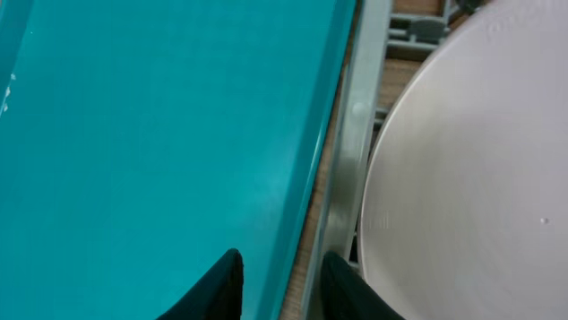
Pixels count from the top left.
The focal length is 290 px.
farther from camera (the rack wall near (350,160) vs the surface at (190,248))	surface at (190,248)
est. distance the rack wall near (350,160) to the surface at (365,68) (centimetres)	3.4
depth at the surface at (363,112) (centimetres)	10.3
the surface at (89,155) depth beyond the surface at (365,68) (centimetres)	13.3
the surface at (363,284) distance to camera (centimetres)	6.9
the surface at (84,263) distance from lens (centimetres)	22.6
